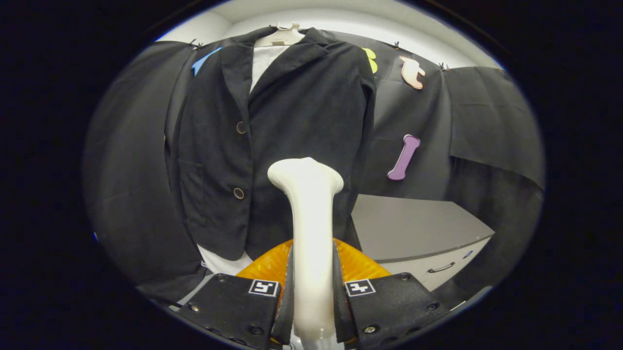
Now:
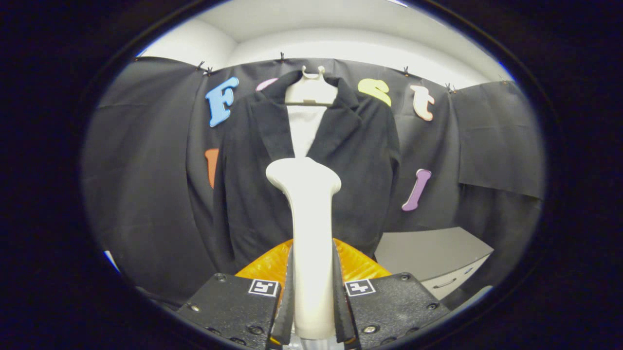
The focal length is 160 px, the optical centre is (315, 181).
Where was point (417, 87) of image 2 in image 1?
[408, 59]
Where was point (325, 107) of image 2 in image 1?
[291, 45]
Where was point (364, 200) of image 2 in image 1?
[328, 127]
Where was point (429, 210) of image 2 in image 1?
[418, 181]
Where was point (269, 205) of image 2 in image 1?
[218, 135]
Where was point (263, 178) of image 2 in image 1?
[216, 107]
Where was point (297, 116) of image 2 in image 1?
[262, 53]
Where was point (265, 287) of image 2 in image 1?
on the gripper
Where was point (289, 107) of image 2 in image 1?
[256, 48]
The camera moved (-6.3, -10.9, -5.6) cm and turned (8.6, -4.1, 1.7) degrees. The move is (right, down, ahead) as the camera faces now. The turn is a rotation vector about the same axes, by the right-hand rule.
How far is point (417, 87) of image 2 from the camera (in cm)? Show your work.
Same point in image 1: (408, 59)
Lens distortion: too large to triangulate
Depth by eye ≈ 65.3 cm
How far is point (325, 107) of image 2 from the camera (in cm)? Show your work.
Same point in image 1: (291, 45)
Lens distortion: too large to triangulate
Depth by eye ≈ 30.8 cm
